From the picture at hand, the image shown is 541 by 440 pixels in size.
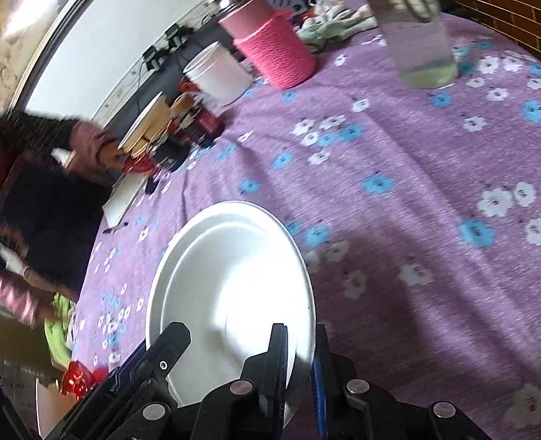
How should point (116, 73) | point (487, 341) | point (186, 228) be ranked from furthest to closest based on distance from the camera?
1. point (116, 73)
2. point (186, 228)
3. point (487, 341)

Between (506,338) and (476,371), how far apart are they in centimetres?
2.5

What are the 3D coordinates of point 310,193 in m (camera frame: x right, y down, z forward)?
(0.035, -0.024, 0.251)

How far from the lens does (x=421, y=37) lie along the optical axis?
0.188 meters

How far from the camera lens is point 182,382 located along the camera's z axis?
0.152 meters

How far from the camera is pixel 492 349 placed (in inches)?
4.01

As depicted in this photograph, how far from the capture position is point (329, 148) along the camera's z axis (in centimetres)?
26.6

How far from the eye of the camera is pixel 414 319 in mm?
140

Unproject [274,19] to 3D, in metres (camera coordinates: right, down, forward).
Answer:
(-0.001, -0.265, 0.306)

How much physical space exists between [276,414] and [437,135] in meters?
0.228

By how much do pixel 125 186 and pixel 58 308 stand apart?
205.8 centimetres

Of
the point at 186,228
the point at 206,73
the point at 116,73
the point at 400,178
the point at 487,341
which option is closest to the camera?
the point at 487,341

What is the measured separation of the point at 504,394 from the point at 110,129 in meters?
1.954

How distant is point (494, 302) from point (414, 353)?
5.6cm

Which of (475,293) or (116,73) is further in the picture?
(116,73)

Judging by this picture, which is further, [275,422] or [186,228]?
[186,228]

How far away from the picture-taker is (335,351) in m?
0.160

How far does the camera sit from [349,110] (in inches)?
11.00

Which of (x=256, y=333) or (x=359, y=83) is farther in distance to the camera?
(x=359, y=83)

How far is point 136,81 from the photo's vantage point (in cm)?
150.2

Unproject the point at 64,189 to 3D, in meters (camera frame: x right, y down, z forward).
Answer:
(-0.651, -0.120, 0.724)

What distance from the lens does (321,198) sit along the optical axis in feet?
0.788

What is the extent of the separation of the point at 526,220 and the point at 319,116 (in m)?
0.234
